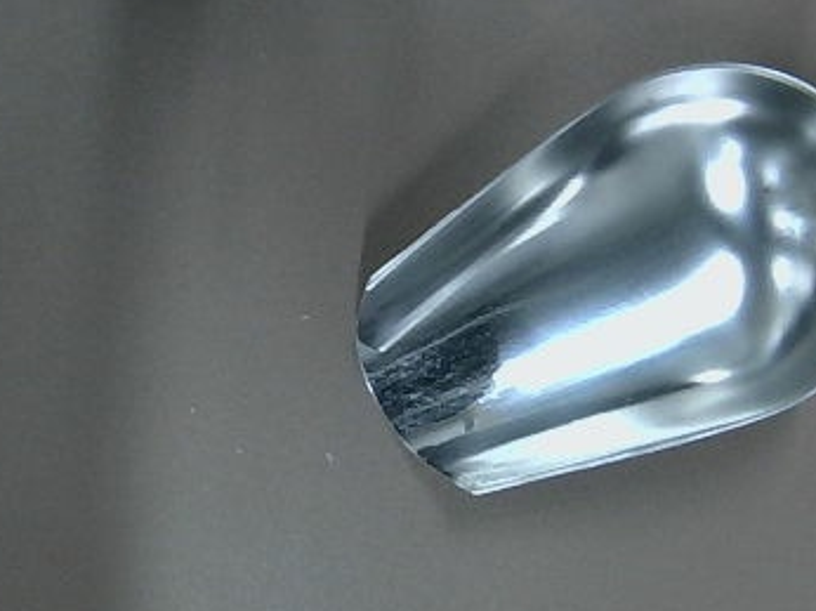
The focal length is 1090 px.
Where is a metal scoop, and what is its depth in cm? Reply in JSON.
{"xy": [680, 265], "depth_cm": 31.2}
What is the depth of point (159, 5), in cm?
31.8
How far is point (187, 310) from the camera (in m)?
0.324
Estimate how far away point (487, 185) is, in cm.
32.5
